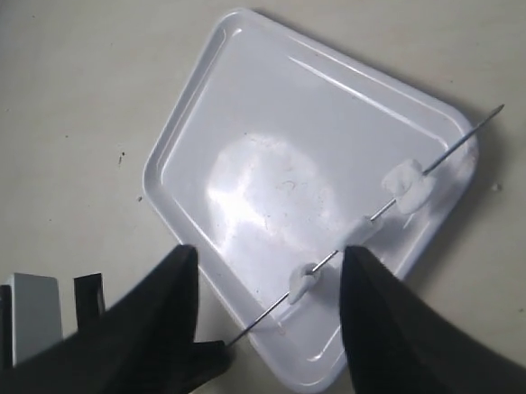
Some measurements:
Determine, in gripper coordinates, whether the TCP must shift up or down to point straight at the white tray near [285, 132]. down
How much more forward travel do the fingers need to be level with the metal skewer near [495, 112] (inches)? 5.0 inches
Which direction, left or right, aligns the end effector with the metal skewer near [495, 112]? right
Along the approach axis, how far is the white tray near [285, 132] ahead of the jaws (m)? 0.212 meters
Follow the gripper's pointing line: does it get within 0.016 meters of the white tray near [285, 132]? no
